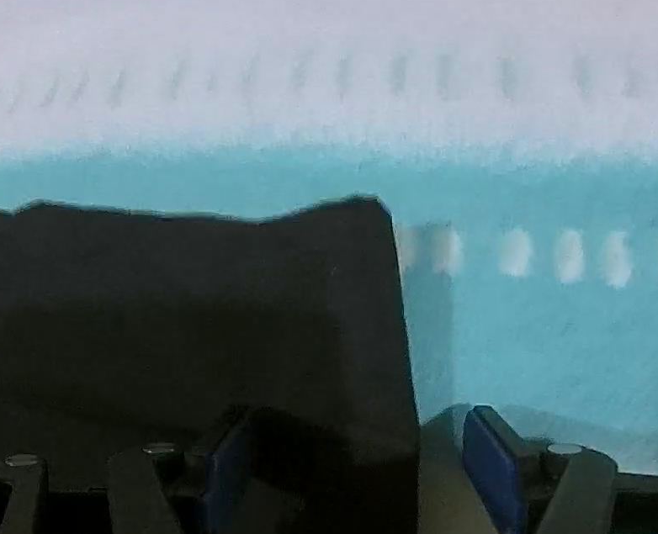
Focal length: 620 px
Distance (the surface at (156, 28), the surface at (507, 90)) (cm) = 17.2
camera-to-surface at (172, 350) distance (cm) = 17.3
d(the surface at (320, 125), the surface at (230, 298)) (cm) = 8.3
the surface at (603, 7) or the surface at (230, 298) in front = surface at (230, 298)
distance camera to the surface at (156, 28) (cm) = 29.1
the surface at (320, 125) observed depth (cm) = 22.9
